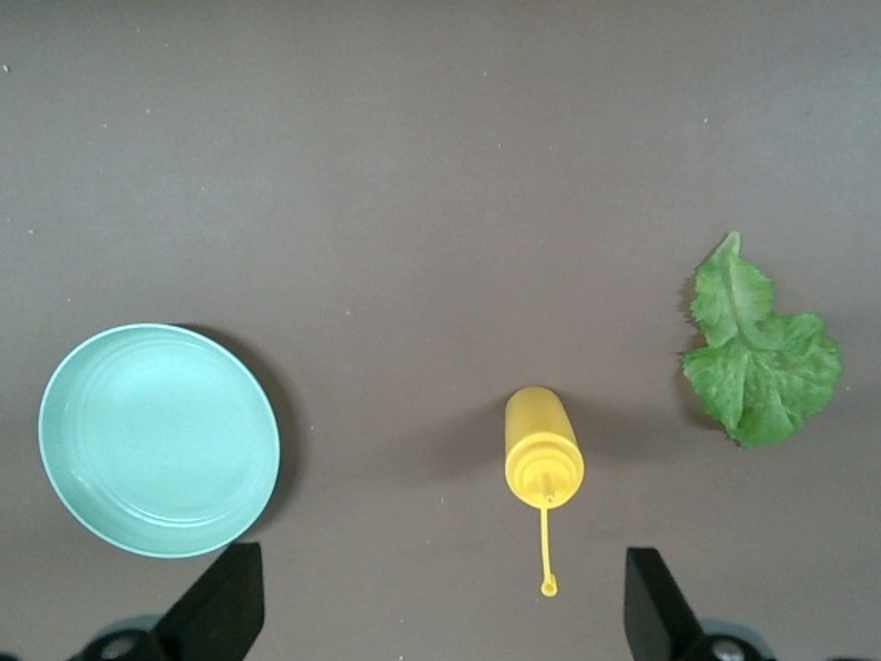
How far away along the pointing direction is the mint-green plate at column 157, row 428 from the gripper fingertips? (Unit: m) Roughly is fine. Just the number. 0.35
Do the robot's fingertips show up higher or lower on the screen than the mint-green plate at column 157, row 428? lower
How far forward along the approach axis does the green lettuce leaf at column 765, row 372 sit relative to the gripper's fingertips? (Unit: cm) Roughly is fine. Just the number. 33
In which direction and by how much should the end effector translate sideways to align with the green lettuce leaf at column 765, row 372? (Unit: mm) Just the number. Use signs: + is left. -234
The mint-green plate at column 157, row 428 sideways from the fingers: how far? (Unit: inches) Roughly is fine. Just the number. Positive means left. 11
